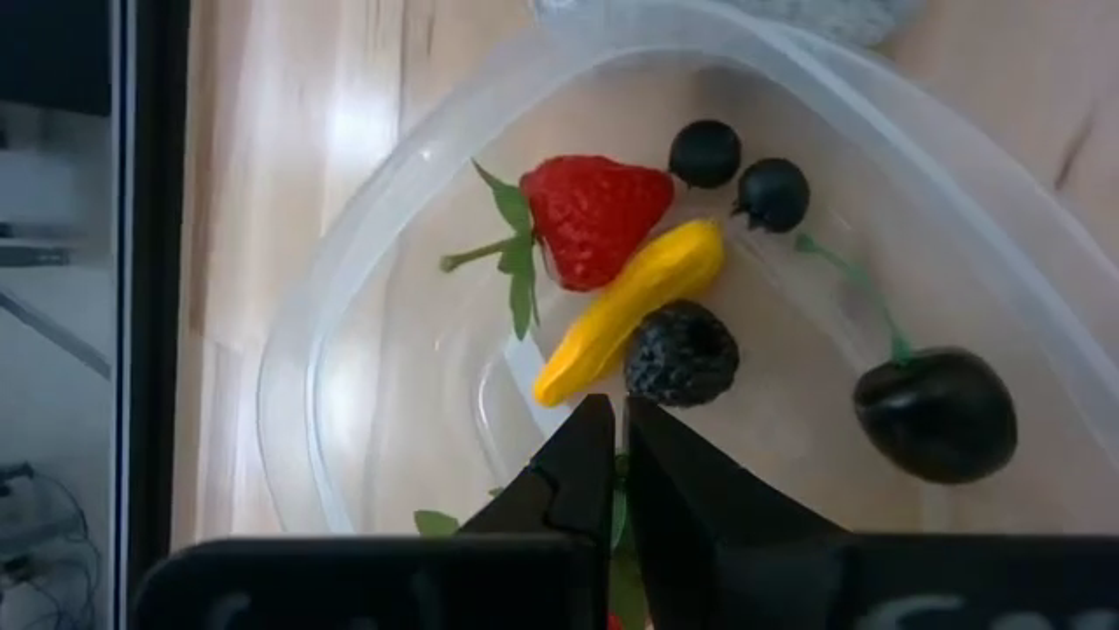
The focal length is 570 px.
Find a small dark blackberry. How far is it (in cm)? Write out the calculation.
Position in the image: (682, 356)
Edges: (631, 338), (734, 372)
Size in the image = sqrt((734 - 631)**2 + (372 - 338)**2) = 108 px
Actual size ~ 2.3 cm
Depth = focal length * actual size / size in the image = 570 * 2.3 / 108 = 12.1 cm
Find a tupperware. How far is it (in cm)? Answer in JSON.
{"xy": [406, 426], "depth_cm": 19.6}
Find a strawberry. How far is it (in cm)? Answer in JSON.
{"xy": [588, 203], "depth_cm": 11.6}
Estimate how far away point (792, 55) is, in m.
0.13
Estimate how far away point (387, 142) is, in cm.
19.4
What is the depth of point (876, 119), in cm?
12.2
